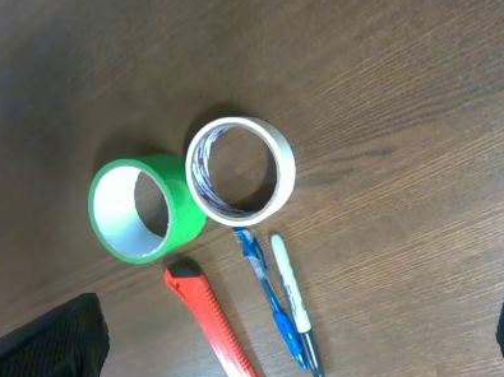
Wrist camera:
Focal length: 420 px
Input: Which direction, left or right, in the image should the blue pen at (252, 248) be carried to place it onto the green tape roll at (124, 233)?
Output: left
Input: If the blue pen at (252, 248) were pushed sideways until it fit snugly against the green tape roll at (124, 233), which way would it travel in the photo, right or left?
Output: left
